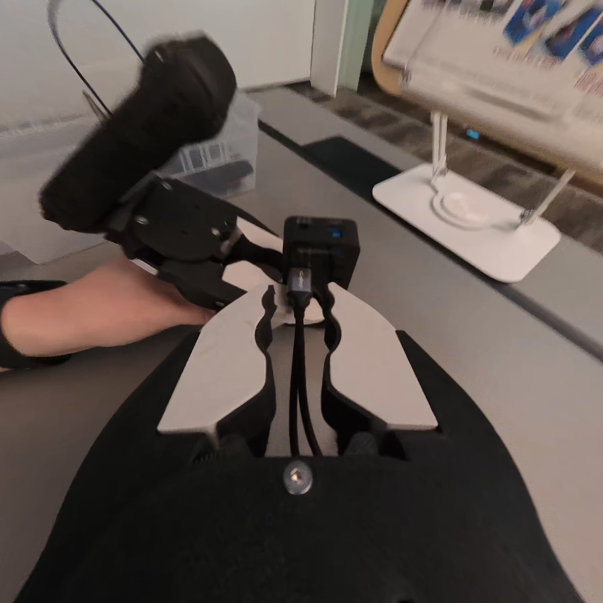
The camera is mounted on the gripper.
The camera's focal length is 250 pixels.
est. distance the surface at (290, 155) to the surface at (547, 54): 321 mm
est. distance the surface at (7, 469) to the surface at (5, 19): 2749 mm
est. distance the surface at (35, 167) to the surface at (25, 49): 2582 mm
